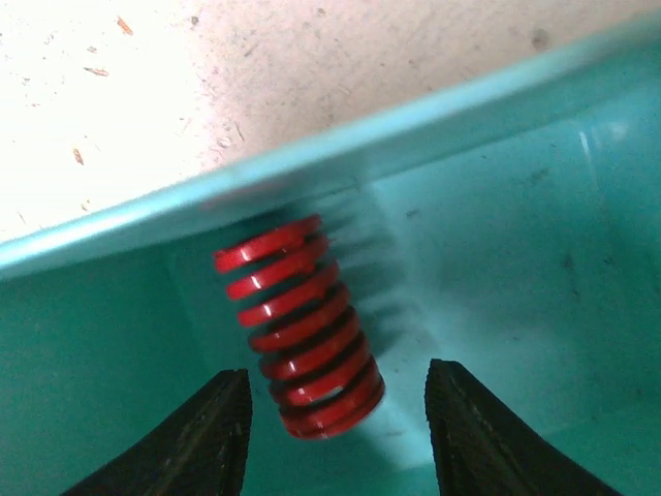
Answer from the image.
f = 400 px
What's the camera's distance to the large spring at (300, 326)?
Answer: 9.1 cm
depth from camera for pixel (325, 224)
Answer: 11.5 cm
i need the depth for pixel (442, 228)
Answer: 11.4 cm
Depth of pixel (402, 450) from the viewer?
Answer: 12.6 cm
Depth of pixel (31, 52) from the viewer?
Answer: 11.2 cm
